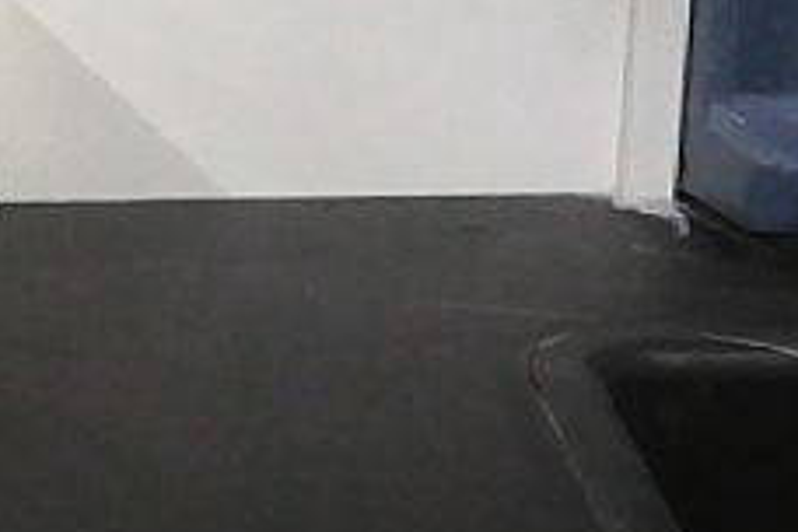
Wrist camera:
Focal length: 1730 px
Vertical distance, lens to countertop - 27 cm
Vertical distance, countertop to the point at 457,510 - 0 cm
